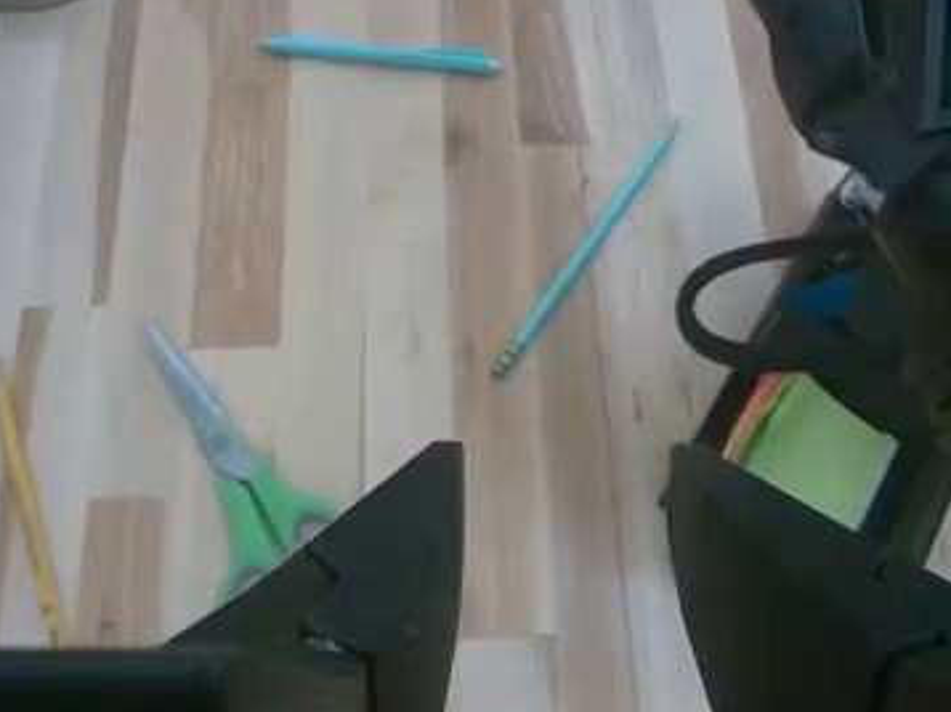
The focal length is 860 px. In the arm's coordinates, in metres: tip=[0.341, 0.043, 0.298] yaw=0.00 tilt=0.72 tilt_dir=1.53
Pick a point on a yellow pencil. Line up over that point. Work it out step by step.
Yellow pencil: pixel (19, 471)
Where the gripper would land: (484, 602)
Error right in the picture ≈ -0.226 m
Error up in the picture ≈ 0.058 m
Picture right, in the arm's axes = (cos(yaw), sin(yaw)) = (cos(0.00), sin(0.00)) = (1.000, 0.000)
Picture up, in the arm's axes = (-sin(yaw), cos(yaw)) = (0.000, 1.000)
Move = error right × picture right + error up × picture up = -0.226 × (1.000, 0.000) + 0.058 × (0.000, 1.000) = (-0.226, 0.058) m
Target = tip + move = (0.341, 0.043) + (-0.226, 0.058) = (0.115, 0.101) m
Length of the move = √((-0.226)² + 0.058²) = 0.233 m
Lined up already (within 0.02 m)? 0.233 ≥ 0.02, so no
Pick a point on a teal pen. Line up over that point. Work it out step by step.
Teal pen: pixel (652, 160)
Where the gripper would land: (484, 602)
Error right in the picture ≈ 0.094 m
Error up in the picture ≈ 0.239 m
Picture right, in the arm's axes = (cos(yaw), sin(yaw)) = (cos(0.00), sin(0.00)) = (1.000, 0.000)
Picture up, in the arm's axes = (-sin(yaw), cos(yaw)) = (0.000, 1.000)
Move = error right × picture right + error up × picture up = 0.094 × (1.000, 0.000) + 0.239 × (0.000, 1.000) = (0.094, 0.239) m
Target = tip + move = (0.341, 0.043) + (0.094, 0.239) = (0.435, 0.282) m
Length of the move = √(0.094² + 0.239²) = 0.257 m
Lined up already (within 0.02 m)? 0.257 ≥ 0.02, so no
